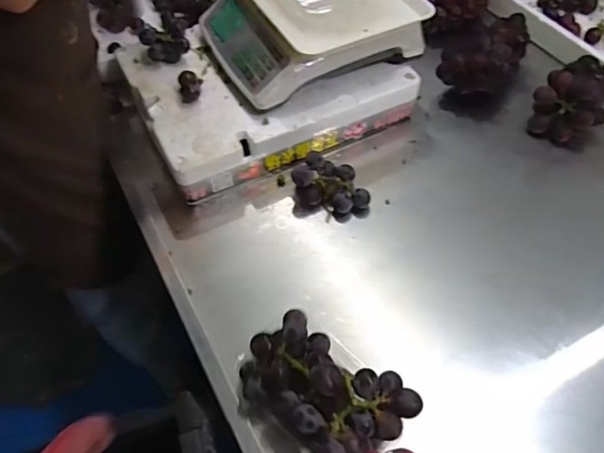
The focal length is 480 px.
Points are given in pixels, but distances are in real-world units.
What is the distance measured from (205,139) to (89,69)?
0.216 meters

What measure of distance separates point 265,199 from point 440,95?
373 millimetres

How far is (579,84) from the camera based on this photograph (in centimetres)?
70.9

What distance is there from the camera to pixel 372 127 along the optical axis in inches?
30.58

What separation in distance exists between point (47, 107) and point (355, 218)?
439 mm

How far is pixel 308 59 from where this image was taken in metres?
0.645

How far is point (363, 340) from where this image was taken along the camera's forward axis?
67.6 cm

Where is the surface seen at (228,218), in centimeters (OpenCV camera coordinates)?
(-10.7, -1.2, 70.5)

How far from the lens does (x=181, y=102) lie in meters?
0.712

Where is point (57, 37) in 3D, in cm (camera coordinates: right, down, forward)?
(-31.5, -24.3, 63.9)

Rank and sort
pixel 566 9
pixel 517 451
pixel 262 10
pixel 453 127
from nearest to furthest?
pixel 517 451 < pixel 262 10 < pixel 453 127 < pixel 566 9

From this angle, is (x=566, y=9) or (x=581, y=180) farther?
(x=566, y=9)

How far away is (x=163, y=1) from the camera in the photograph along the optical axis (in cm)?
95.1

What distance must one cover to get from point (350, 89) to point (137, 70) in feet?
1.063

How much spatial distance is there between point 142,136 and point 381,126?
39.2 centimetres

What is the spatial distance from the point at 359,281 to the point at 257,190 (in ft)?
0.660

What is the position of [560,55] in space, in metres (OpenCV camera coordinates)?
(0.465, -0.305, 0.874)

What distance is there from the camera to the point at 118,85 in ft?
2.753

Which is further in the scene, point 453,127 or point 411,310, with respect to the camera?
point 453,127

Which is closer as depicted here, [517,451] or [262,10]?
[517,451]

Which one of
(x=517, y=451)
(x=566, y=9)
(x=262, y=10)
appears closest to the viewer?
(x=517, y=451)

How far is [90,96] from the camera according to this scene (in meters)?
0.719

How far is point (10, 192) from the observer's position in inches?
26.81
